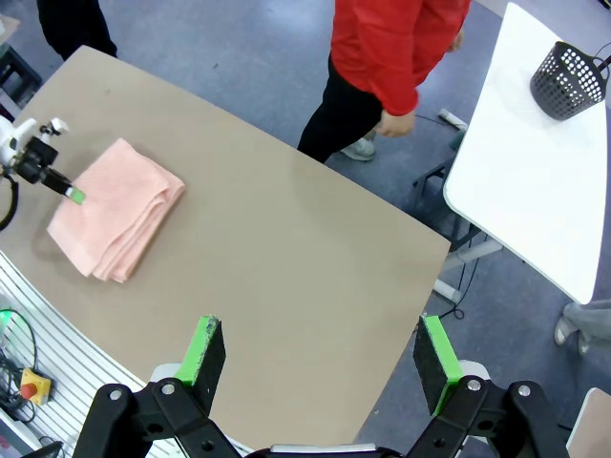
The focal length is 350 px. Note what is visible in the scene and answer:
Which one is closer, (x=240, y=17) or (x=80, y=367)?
(x=80, y=367)

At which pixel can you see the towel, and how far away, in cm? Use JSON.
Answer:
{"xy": [115, 205], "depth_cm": 62.6}

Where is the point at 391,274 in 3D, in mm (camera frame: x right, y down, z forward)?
(181, 83, 718)

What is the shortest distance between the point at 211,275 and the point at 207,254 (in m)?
0.044

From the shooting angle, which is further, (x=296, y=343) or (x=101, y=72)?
(x=101, y=72)

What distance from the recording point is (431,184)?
1.739 meters

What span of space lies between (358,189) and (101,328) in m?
0.637

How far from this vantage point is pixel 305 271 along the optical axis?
698 millimetres

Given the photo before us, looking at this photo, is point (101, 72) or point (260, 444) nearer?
point (260, 444)

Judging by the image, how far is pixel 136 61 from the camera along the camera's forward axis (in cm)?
178.5

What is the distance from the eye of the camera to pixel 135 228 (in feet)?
2.043

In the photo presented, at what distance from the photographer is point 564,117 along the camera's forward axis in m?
0.889

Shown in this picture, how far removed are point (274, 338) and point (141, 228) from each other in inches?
13.51

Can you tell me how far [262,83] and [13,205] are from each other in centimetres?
154.4

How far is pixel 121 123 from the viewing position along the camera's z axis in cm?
73.6

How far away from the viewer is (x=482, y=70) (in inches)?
83.40

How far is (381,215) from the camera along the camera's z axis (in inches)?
29.55

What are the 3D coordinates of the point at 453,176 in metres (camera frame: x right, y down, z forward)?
(0.369, -0.149, 0.805)
